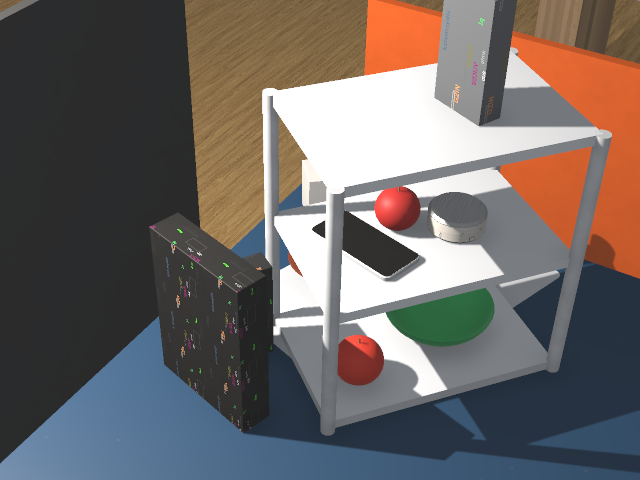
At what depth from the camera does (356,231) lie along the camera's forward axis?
144.3 centimetres

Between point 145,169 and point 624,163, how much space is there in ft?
3.007

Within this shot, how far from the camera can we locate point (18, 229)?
1739mm

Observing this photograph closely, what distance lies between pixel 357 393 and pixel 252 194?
193.4 cm

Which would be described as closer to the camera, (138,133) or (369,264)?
(369,264)

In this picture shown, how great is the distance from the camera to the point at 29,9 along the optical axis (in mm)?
1590

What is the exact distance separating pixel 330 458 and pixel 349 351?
154 millimetres

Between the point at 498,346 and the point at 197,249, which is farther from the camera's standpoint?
the point at 498,346

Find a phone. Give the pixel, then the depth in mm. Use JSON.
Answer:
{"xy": [371, 248], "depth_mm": 1413}

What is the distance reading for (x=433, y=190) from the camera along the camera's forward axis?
5.056 ft

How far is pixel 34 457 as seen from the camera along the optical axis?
139.9cm

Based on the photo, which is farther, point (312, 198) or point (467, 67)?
point (312, 198)

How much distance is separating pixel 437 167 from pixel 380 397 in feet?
1.334

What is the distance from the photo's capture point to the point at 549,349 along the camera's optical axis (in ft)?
5.008

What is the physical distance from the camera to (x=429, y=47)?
6.345ft

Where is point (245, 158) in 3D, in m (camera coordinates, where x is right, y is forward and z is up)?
(-0.259, 3.528, 0.284)

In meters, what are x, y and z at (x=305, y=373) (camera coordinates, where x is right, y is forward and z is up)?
(-0.022, 1.512, -0.199)

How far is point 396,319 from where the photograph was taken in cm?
158.7

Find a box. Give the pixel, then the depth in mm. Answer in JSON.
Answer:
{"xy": [212, 320], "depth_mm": 1360}
